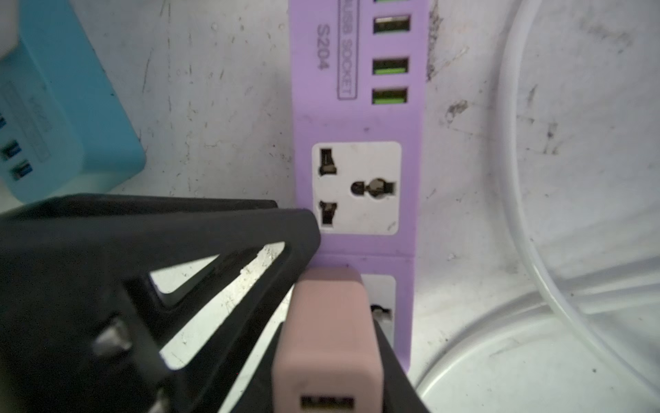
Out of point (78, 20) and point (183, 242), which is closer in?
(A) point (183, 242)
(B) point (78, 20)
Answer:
A
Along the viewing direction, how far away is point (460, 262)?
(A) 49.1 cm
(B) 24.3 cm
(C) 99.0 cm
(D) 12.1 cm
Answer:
D
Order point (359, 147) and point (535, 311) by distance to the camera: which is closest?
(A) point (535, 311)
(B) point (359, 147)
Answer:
B
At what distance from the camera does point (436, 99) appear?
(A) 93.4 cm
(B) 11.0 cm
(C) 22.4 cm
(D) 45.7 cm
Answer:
B
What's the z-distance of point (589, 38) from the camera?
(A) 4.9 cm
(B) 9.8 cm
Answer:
B
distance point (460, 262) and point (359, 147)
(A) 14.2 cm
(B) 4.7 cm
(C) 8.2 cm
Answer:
C
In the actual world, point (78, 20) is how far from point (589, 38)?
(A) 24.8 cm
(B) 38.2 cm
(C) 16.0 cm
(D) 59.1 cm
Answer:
A
